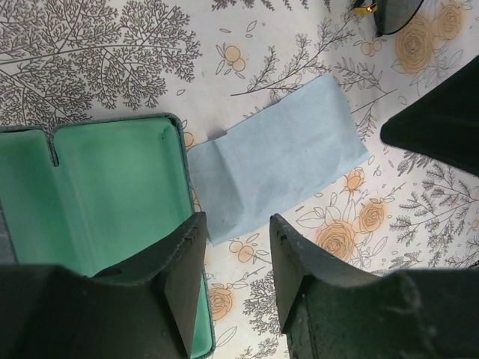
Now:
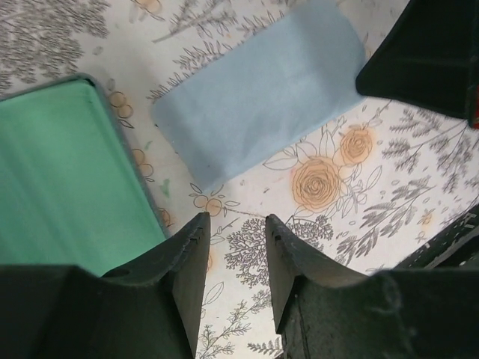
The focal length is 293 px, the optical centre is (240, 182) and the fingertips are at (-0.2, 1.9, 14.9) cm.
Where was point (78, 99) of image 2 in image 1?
[152, 133]
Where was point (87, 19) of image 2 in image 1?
[178, 63]
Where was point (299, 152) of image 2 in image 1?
[327, 214]
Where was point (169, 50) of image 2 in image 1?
[242, 105]
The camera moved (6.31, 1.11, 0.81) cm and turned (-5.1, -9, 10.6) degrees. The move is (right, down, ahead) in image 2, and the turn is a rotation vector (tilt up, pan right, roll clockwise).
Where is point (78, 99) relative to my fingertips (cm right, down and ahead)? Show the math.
Same point in image 1: (152, 133)
Lens distortion: small
With the camera's turn undone = (152, 133) rotated by (5.1, 9, -10.6) degrees = (189, 121)
Parallax in x = 189 − 78 = 111 px
Pixels from centre = 189 − 240 = -51 px
Depth = (focal length × move right − pixels from centre × move ahead) ÷ parallax = (293 × 6.31 − (-51) × 0.81) ÷ 111 = (1848.83 − (-41.31)) ÷ 111 = 1890.14 ÷ 111 = 17.0 cm
Right of the camera = (x − centre x) × depth ÷ focal length = (78 − 240) × 17.0 ÷ 293 = -9.4 cm
Down from the camera = (y − centre y) × depth ÷ focal length = (99 − 182) × 17.0 ÷ 293 = -4.8 cm
Offset = (right, down, depth) − fingertips = (-9.4, -4.8, 17.0) − (-0.2, 1.9, 14.9) = (-9.2, -6.7, 2.1) cm
Would the fingertips close on that exact spot? no
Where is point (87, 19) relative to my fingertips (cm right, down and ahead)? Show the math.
Same point in image 1: (178, 63)
Lens distortion: small
With the camera's turn undone = (178, 63) rotated by (5.1, 9, -10.6) degrees = (200, 45)
Parallax in x = 200 − 87 = 113 px
Pixels from centre = 200 − 240 = -40 px
Depth = (focal length × move right − pixels from centre × move ahead) ÷ parallax = (293 × 6.31 − (-40) × 0.81) ÷ 113 = (1848.83 − (-32.4)) ÷ 113 = 1881.23 ÷ 113 = 16.6 cm
Right of the camera ≈ -8.8 cm
Down from the camera ≈ -9.4 cm
Offset = (right, down, depth) − fingertips = (-8.8, -9.4, 16.6) − (-0.2, 1.9, 14.9) = (-8.6, -11.3, 1.7) cm
Would the fingertips close on that exact spot? no
